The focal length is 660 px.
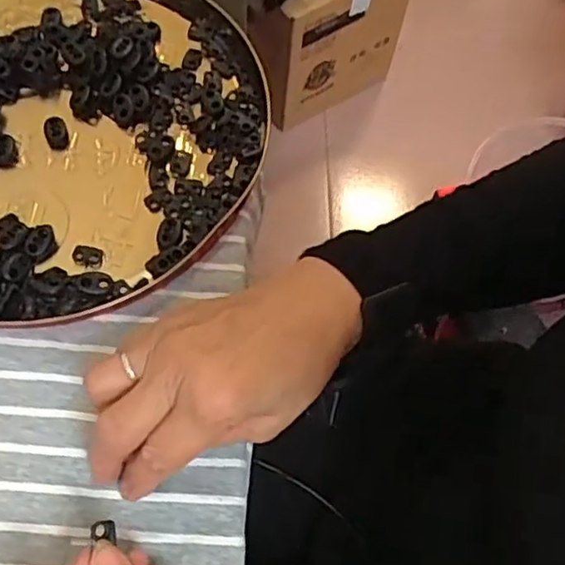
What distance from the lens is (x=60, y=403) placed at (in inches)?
13.82

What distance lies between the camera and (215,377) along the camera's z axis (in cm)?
29.1

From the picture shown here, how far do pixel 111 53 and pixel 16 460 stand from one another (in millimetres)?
276

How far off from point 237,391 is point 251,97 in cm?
23.9

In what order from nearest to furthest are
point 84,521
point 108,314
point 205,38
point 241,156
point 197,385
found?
point 197,385
point 84,521
point 108,314
point 241,156
point 205,38

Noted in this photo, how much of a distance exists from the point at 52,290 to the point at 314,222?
117.3 cm

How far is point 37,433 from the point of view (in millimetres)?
344

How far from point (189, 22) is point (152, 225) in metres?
0.176

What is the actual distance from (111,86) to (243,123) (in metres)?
0.093

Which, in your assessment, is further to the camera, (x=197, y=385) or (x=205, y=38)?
(x=205, y=38)

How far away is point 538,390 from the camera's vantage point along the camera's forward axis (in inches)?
15.08

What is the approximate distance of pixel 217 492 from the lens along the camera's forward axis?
0.338m

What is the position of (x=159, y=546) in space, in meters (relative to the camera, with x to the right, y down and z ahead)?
(-0.063, 0.133, 0.323)

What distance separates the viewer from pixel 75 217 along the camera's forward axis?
403 millimetres

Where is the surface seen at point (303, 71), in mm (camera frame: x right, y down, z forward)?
(34, -400, 1290)

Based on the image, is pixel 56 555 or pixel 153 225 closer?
pixel 56 555

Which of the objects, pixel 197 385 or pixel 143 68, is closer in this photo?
pixel 197 385

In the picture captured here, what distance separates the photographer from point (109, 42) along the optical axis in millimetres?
454

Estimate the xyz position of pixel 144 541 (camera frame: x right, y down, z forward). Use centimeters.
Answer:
(-7.0, 13.1, 32.3)

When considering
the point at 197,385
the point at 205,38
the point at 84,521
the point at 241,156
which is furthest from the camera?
the point at 205,38

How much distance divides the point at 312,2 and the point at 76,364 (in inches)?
38.51

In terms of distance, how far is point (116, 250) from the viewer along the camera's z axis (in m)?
0.393

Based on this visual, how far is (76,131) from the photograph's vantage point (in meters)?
0.432
